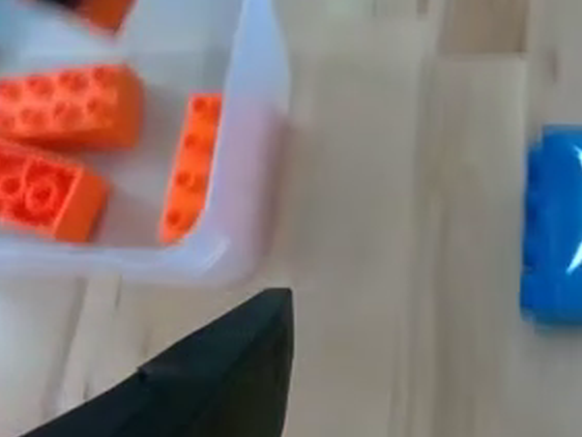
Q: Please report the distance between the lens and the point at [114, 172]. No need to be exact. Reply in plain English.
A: Close to 31 centimetres.
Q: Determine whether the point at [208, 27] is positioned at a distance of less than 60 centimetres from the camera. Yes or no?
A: yes
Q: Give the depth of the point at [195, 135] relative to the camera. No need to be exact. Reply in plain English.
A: It's roughly 28 centimetres from the lens.
